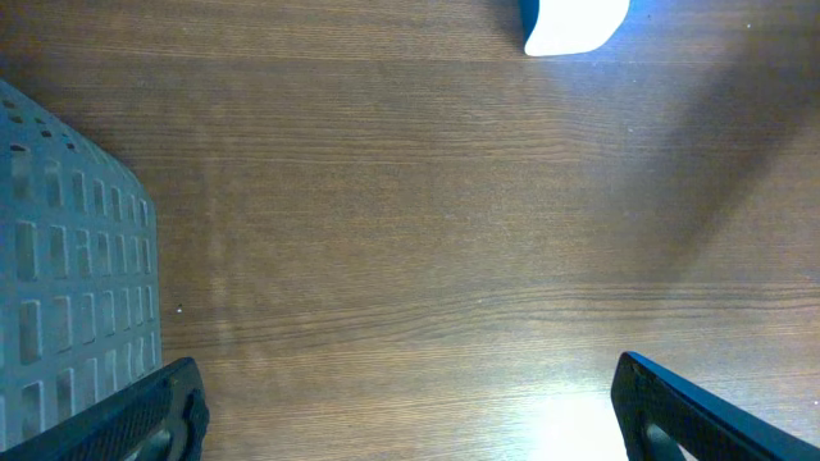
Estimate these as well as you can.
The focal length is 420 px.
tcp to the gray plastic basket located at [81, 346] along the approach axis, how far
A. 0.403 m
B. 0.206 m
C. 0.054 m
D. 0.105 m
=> D. 0.105 m
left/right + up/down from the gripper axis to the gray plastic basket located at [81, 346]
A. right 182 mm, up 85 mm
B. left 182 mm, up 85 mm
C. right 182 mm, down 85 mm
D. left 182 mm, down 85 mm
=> D. left 182 mm, down 85 mm
